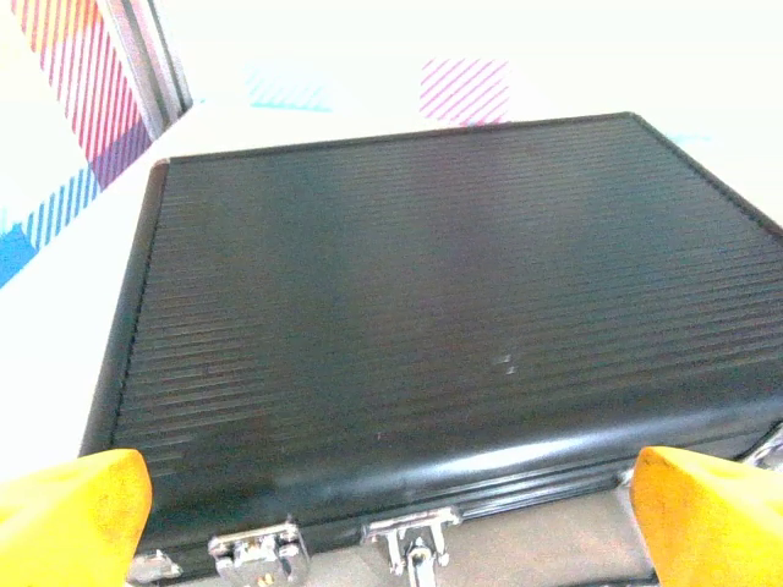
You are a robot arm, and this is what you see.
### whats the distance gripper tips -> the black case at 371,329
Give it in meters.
approximately 0.087 metres

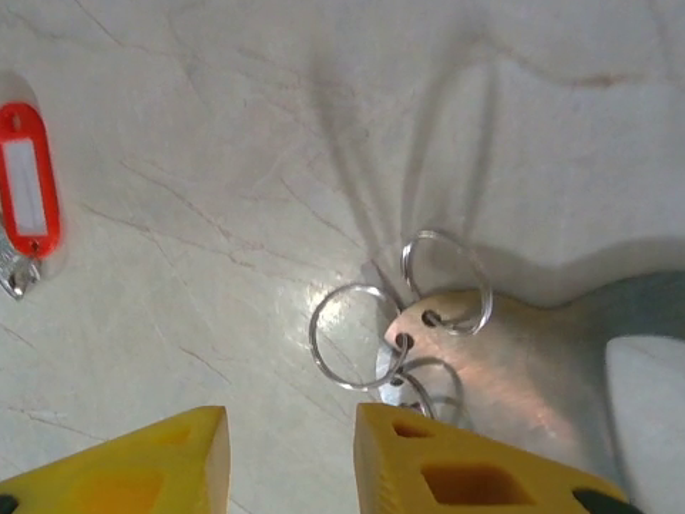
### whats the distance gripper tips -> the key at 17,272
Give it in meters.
approximately 0.134 metres

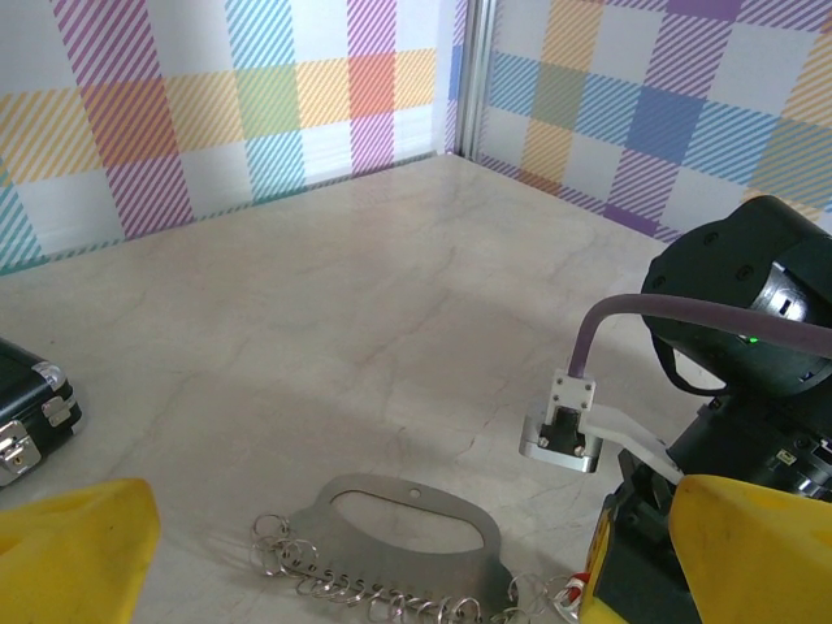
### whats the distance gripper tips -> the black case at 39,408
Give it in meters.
approximately 0.344 metres

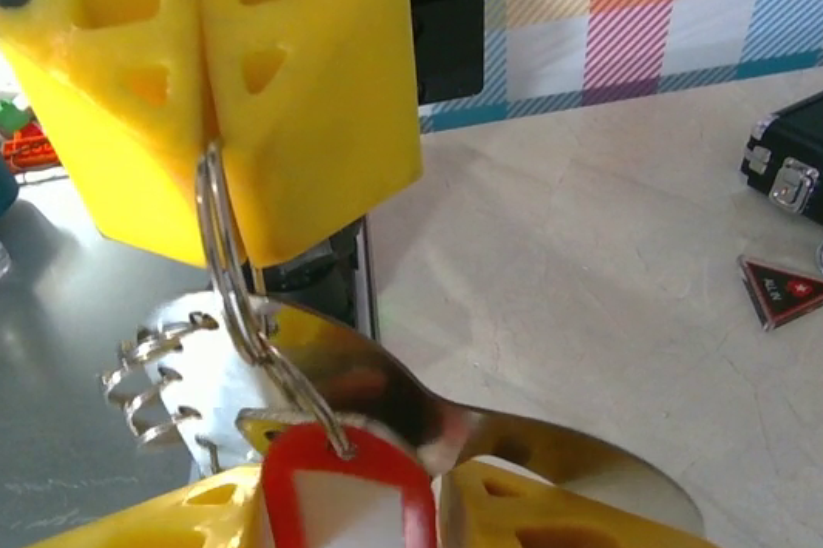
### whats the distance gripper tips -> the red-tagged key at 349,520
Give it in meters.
approximately 0.008 metres

